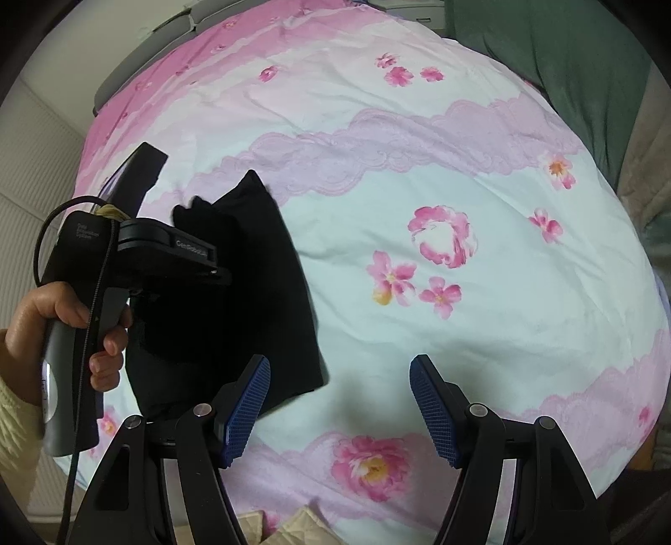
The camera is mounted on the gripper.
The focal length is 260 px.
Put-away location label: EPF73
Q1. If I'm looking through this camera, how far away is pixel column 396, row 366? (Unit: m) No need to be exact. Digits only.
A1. 0.23

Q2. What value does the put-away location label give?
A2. The put-away location label gives EPF73.

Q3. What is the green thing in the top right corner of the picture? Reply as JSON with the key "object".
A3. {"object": "green fabric"}

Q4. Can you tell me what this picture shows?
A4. A hand on the left holds a dark handheld device with a cable over a bed with a pink and white floral cover, where a piece of black fabric lies, and two black gripper fingers with blue pads reach in from the bottom.

